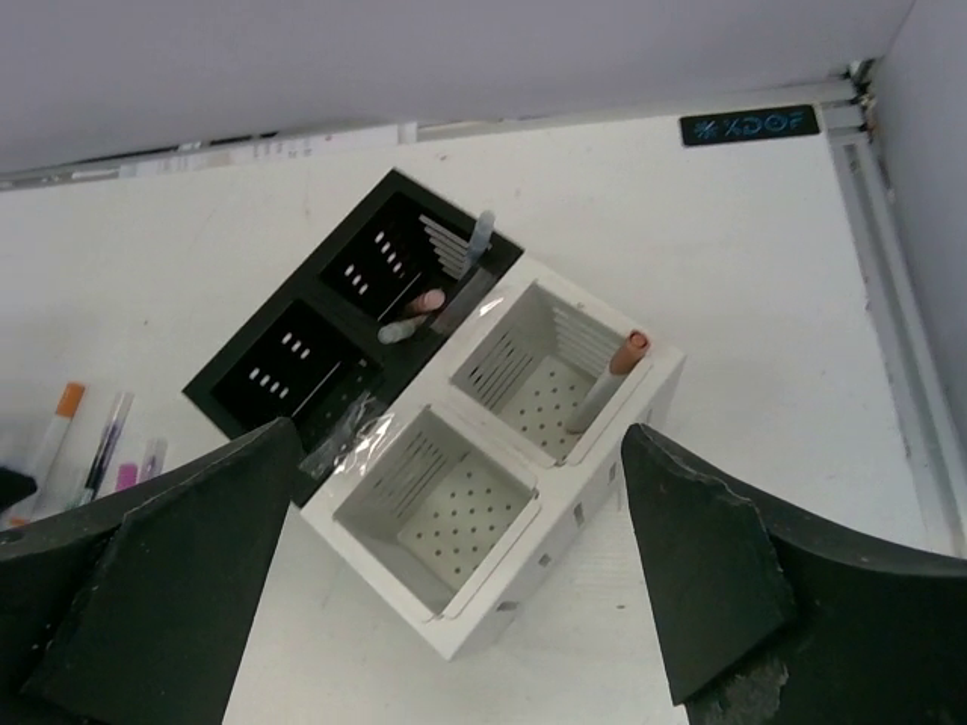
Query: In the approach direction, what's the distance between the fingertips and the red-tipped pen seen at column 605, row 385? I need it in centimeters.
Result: 11.6 centimeters
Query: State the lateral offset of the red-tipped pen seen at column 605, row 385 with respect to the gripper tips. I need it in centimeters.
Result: right: 7.1 centimeters
